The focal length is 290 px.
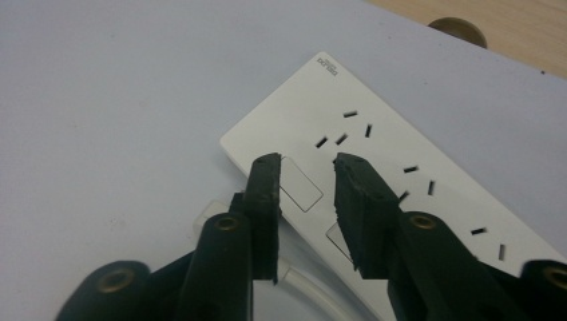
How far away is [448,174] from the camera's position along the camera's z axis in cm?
15.1

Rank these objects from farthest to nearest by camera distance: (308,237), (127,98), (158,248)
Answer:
(127,98) → (158,248) → (308,237)

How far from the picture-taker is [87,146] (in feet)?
0.637

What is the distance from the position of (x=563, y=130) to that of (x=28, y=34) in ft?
1.242

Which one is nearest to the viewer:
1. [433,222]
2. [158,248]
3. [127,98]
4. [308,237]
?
[433,222]

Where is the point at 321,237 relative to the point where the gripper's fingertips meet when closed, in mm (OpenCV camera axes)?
(11, 32, 34)

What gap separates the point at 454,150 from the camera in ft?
0.590

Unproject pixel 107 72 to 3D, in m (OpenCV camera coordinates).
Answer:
(-0.127, -0.063, 0.208)

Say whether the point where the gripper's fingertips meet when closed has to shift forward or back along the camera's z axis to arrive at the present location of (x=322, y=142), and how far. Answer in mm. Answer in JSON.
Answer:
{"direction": "forward", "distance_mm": 48}

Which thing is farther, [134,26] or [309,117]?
[134,26]

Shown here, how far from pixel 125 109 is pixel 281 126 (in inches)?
4.54

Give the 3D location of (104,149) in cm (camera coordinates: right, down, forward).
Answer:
(-11.9, -0.7, 19.3)

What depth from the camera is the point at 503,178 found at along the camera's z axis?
0.173 metres

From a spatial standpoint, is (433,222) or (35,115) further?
(35,115)

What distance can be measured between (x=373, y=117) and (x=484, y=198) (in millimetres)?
69

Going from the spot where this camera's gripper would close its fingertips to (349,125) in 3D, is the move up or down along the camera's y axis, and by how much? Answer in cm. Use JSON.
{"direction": "up", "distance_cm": 2.6}

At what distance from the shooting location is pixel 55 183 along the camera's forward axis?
188 millimetres

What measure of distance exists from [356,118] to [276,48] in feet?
0.275

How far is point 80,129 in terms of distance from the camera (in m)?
0.198

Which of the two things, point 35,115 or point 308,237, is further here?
point 35,115

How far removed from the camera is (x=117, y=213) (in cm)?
18.1

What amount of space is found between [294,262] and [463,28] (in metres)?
0.221

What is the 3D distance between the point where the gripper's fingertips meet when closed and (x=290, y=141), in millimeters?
52

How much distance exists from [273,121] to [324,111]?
0.029m

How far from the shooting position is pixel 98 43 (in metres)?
0.216

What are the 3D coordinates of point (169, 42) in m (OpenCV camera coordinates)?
(-0.084, -0.087, 0.212)

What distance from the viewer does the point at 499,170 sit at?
17.5cm
